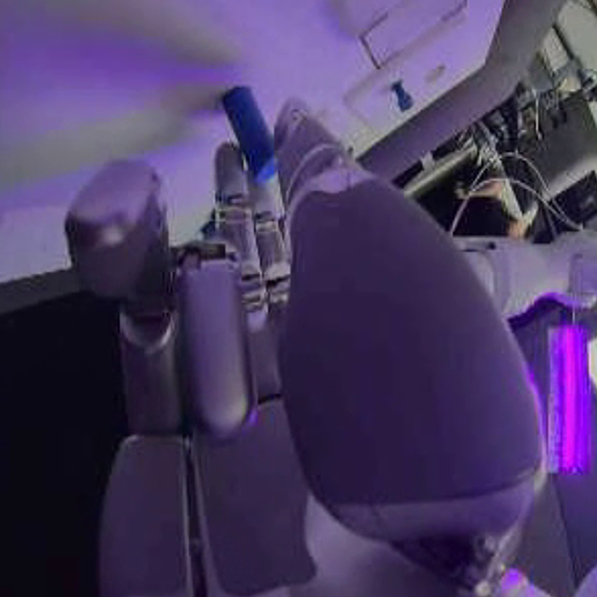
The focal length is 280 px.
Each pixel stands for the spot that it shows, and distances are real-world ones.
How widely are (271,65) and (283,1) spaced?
0.118 feet

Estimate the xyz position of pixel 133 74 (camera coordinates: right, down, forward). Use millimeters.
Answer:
(-71, -69, 86)

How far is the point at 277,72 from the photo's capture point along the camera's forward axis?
0.130 m

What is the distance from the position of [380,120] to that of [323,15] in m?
0.183

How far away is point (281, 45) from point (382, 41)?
0.185 ft

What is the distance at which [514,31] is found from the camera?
0.616 ft

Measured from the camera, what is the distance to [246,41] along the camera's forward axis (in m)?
0.102

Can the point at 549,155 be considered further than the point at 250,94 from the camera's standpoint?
Yes

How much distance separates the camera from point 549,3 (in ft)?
0.474

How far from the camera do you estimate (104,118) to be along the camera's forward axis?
0.316 feet

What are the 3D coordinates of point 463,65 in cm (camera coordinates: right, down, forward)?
(18.1, -20.0, 21.6)

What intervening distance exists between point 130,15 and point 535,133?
176.4 cm

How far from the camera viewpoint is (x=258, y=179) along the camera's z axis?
0.125m

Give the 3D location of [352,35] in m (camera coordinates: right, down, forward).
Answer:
(0.029, -0.122, 0.125)

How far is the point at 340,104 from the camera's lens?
0.629ft

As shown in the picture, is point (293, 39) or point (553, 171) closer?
point (293, 39)

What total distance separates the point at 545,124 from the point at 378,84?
159.9 centimetres

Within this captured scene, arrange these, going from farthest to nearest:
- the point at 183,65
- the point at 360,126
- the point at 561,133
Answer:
the point at 561,133 > the point at 360,126 > the point at 183,65

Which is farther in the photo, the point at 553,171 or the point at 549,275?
the point at 553,171

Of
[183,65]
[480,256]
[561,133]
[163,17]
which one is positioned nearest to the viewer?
[163,17]

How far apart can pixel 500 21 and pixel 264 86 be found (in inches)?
9.85

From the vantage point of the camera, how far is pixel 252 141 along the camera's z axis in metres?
0.118

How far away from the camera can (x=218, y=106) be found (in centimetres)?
13.3
